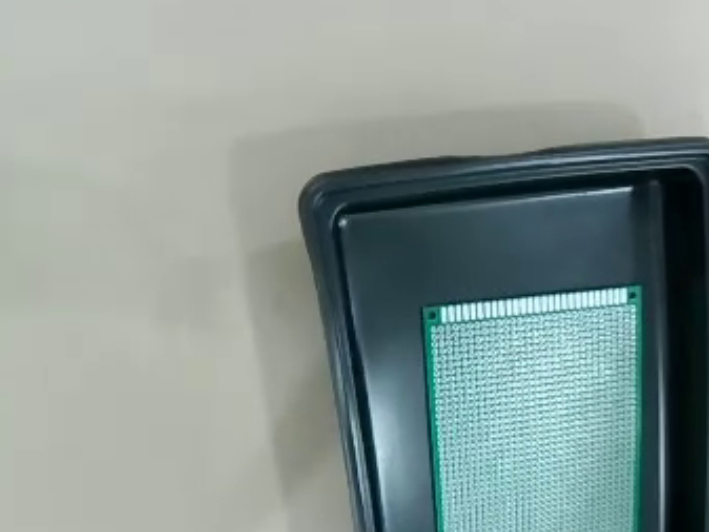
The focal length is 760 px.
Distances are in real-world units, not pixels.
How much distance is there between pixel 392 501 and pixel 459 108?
13.6 centimetres

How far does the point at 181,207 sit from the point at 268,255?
0.032 meters

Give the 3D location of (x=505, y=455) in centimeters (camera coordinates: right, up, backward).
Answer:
(5.4, -6.7, -25.9)

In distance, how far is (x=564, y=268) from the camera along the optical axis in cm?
25.4

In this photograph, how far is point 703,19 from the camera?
250 millimetres

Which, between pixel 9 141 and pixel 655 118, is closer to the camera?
pixel 9 141

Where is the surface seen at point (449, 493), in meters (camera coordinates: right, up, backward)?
(0.033, -0.080, -0.258)

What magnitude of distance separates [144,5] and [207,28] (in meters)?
0.022

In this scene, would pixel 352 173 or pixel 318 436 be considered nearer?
pixel 352 173

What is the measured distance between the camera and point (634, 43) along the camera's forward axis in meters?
0.248

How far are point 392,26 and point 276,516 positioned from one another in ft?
0.557

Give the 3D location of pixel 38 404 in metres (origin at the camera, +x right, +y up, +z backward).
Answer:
(-0.107, -0.044, -0.237)

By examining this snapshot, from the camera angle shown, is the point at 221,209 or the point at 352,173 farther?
the point at 221,209

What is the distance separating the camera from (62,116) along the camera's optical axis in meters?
0.228

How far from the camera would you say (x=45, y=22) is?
22.4 centimetres

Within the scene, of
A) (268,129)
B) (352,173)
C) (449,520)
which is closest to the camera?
(352,173)

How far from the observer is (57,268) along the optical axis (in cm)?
23.3

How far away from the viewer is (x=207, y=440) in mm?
246

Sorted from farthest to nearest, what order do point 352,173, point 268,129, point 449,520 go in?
point 449,520, point 268,129, point 352,173

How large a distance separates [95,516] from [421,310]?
0.134 metres

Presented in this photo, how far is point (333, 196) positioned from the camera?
211mm

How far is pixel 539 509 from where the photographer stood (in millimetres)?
262

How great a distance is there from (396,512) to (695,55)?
0.649 ft
